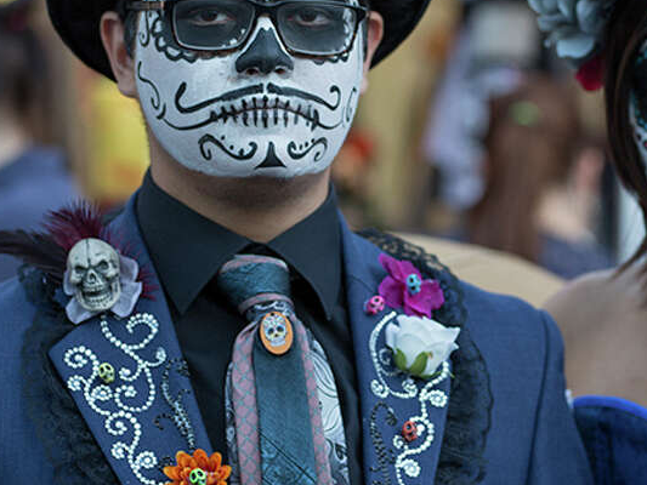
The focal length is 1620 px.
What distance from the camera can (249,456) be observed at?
1929 millimetres

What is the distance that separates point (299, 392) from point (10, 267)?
57.1 inches

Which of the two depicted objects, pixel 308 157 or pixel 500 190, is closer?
pixel 308 157

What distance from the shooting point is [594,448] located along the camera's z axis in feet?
7.95

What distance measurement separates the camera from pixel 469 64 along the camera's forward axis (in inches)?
241

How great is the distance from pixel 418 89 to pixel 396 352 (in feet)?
18.1

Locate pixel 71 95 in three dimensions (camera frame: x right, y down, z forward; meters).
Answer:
(-0.96, -0.56, 6.20)

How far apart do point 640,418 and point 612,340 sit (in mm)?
211

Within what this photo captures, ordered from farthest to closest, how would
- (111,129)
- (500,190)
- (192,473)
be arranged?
(111,129) → (500,190) → (192,473)

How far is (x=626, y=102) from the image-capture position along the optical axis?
7.92 feet

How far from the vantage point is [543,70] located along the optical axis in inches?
226

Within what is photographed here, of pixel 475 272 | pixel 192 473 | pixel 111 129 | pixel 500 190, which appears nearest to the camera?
pixel 192 473

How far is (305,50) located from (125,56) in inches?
10.7

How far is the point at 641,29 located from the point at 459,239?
8.81 feet

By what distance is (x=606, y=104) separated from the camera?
246cm

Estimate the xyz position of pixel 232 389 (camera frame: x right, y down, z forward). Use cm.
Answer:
(-11, 18, 195)

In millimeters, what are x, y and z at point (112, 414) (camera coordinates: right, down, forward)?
(-248, 202, 1935)

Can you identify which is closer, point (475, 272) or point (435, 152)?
point (475, 272)

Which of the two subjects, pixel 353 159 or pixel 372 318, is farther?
pixel 353 159

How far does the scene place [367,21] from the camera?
212 centimetres

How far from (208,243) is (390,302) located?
10.4 inches

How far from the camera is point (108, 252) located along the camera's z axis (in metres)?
2.02

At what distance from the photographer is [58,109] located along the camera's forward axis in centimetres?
490
